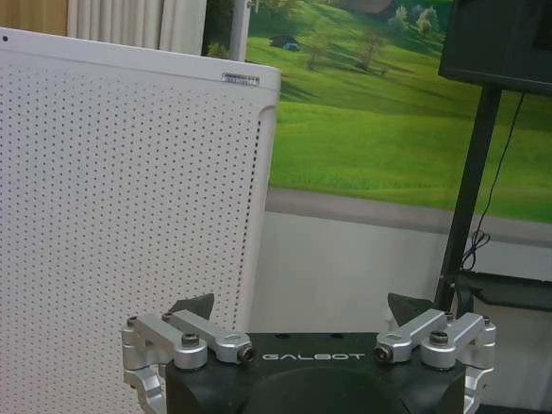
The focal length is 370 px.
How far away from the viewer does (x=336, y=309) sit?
1.331 meters

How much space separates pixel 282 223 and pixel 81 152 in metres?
0.704

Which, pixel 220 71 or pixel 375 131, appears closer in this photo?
pixel 220 71

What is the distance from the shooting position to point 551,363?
133.4 cm

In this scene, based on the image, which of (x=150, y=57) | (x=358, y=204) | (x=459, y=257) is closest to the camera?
(x=150, y=57)

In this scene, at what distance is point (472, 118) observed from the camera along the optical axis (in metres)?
1.204

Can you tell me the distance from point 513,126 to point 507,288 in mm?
528

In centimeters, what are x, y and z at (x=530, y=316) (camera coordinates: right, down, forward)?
(91.9, 39.5, 130.1)

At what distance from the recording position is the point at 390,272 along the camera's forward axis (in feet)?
4.268

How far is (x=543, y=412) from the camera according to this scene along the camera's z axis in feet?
4.333

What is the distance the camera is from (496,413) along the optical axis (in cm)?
128.6

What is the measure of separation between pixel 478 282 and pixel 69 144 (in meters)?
1.169

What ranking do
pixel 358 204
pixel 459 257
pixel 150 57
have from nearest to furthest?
pixel 150 57 < pixel 459 257 < pixel 358 204

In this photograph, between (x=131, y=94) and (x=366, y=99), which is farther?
(x=366, y=99)

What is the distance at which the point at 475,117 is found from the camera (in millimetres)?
1100

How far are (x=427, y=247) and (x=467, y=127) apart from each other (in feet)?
1.383

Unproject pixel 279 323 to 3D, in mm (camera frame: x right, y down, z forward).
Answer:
(14, 429, 1348)

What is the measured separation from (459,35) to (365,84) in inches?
12.97

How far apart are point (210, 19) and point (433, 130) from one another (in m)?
0.803

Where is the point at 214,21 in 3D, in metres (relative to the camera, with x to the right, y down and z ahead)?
(-0.194, -0.589, 1.185)

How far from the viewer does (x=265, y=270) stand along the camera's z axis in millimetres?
1312

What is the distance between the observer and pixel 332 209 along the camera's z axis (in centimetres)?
127.2

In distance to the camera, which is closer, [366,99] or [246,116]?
[246,116]
